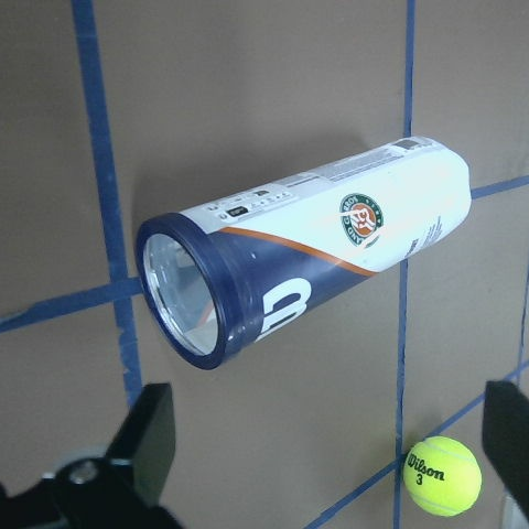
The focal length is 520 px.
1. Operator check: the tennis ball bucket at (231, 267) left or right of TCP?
left
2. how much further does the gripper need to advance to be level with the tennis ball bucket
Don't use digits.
seven centimetres
